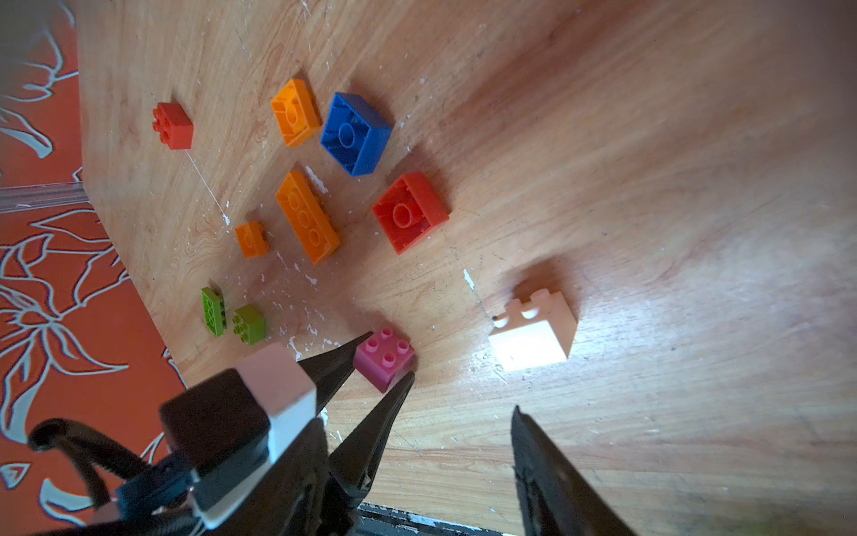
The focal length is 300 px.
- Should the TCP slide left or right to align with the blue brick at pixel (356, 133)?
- left
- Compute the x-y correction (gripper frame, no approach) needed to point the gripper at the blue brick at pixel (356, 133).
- 38 mm to the left and 72 mm up
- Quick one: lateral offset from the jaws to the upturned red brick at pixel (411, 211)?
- 6 mm to the left
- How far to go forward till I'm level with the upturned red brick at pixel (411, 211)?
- 97 mm
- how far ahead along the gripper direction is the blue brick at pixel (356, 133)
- 123 mm
